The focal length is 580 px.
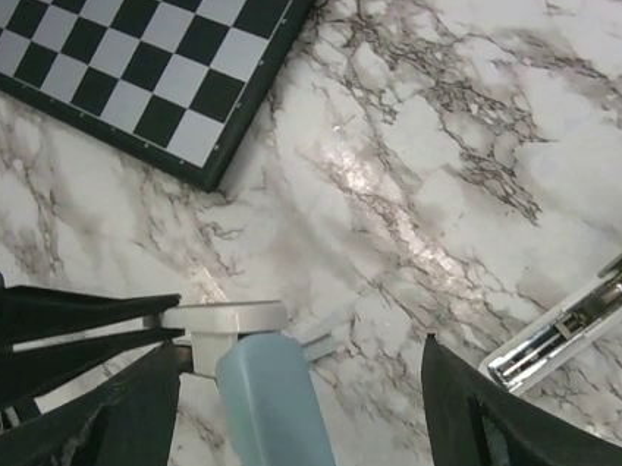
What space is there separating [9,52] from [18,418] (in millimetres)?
315

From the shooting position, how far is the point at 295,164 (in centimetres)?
43.2

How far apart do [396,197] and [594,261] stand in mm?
134

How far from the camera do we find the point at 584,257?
35.5 cm

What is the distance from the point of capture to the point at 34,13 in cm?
52.0

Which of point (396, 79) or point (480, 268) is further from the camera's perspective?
point (396, 79)

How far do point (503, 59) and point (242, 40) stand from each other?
19.1cm

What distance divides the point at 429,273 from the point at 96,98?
30.0cm

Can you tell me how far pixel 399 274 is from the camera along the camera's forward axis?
388mm

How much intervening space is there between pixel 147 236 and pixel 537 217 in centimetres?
28.8

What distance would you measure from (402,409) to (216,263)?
172 mm

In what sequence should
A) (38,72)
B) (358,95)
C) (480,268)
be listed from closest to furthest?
1. (480,268)
2. (358,95)
3. (38,72)

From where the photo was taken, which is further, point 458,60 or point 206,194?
point 206,194

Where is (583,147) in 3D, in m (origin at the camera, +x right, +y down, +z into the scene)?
(0.176, -0.055, 0.373)

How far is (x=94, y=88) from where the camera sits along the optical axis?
18.85 inches

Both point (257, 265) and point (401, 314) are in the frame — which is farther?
point (257, 265)

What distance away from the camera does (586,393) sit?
336mm

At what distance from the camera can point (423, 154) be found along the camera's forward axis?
404mm

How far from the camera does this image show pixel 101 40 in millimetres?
488

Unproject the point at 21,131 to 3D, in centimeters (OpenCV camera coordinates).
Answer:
(-25.7, -9.0, 52.2)

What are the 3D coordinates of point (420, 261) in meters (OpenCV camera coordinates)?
(0.074, 0.020, 0.386)

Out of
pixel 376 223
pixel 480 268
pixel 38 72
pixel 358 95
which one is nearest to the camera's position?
pixel 480 268

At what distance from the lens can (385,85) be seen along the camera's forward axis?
0.425 m
